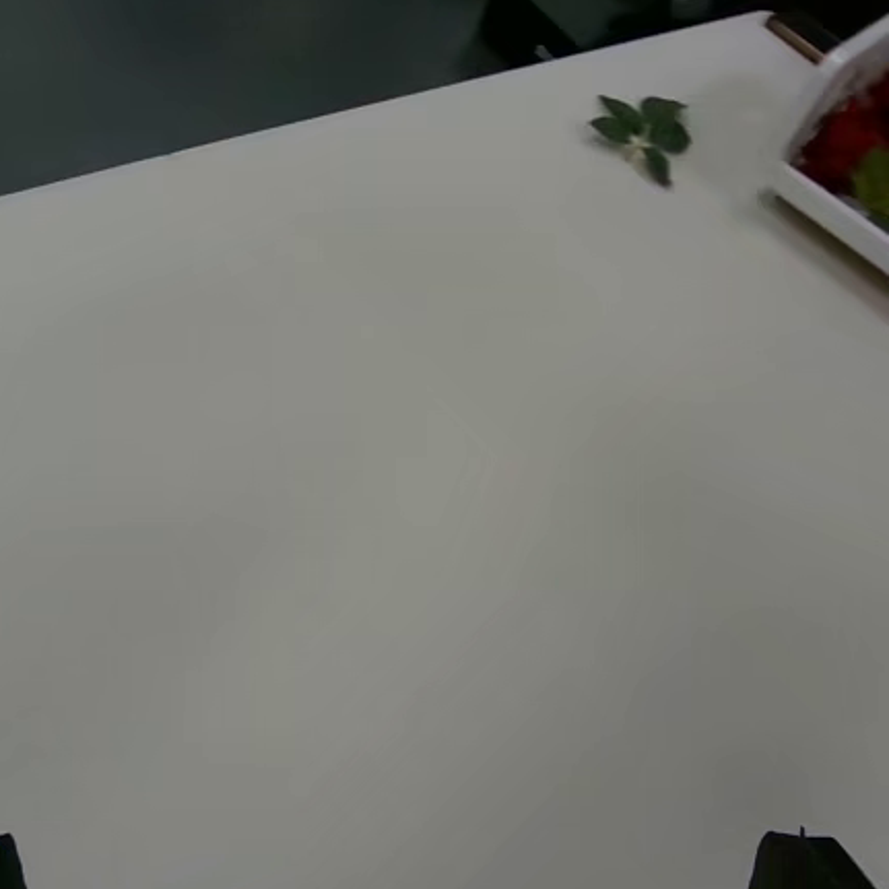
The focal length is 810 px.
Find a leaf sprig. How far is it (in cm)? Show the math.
Location: (650, 135)
Edge pixels: (607, 113), (684, 149)
Size in pixels = √((684 − 607)² + (149 − 113)²) = 85 px
True size ≈ 7.8 cm
Depth = focal length × true size ÷ size in pixels = 810 × 7.8 ÷ 85 = 74.3 cm
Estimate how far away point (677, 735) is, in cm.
40.8
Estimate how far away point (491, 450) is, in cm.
47.8
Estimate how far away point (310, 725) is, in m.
0.36
